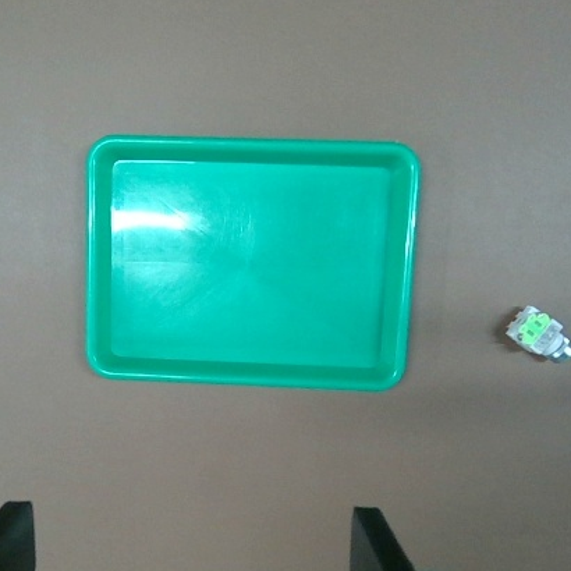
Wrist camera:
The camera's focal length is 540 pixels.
fingertip plane to the green tray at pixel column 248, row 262: 428 mm
the green tray alignment move from the tool axis: Right 32 mm, then up 103 mm
